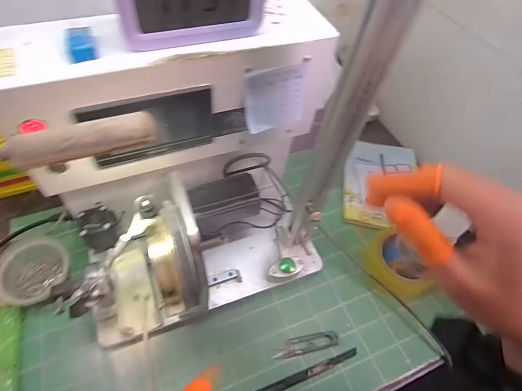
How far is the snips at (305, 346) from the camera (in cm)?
47.8
